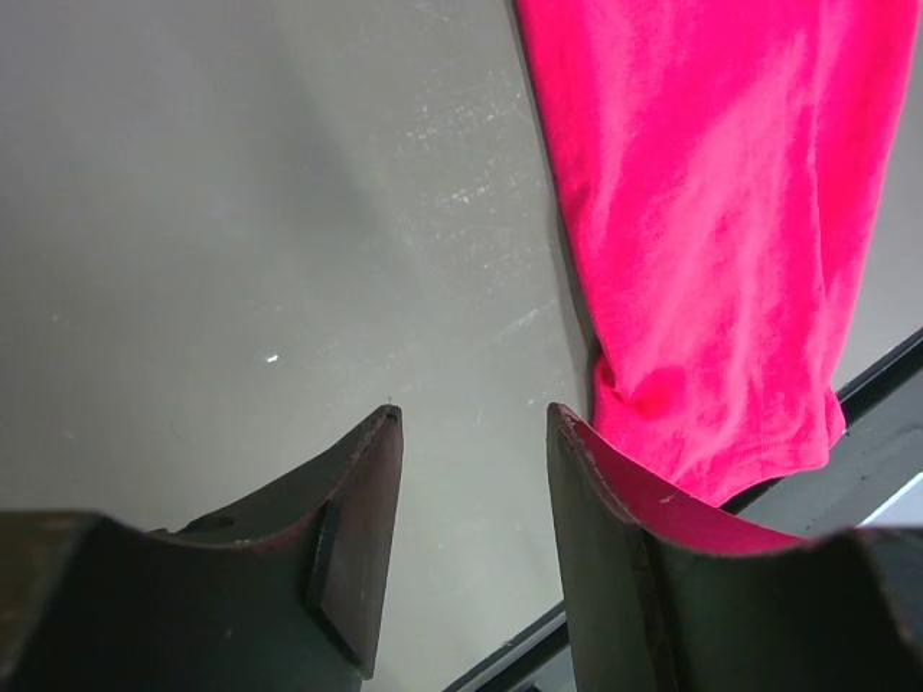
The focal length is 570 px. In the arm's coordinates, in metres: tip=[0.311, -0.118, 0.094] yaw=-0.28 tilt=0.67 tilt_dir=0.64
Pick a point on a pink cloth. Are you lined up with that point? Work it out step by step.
Pink cloth: at (718, 130)
Spot straight below the gripper: (383, 331)
Offset right in the picture ≈ 0.147 m
Offset up in the picture ≈ 0.072 m
Picture right, in the arm's axes = (cos(yaw), sin(yaw)) = (cos(-0.28), sin(-0.28)) = (0.961, -0.276)
Picture up, in the arm's axes = (-sin(yaw), cos(yaw)) = (0.276, 0.961)
Move = offset right · picture right + offset up · picture up = 0.147 · (0.961, -0.276) + 0.072 · (0.276, 0.961) = (0.161, 0.029) m
Goal = tip + move = (0.311, -0.118) + (0.161, 0.029) = (0.472, -0.089) m
Distance to move = √(0.161² + 0.029²) = 0.164 m
Lined up (within 0.02 m)? 0.164 ≥ 0.02, so no
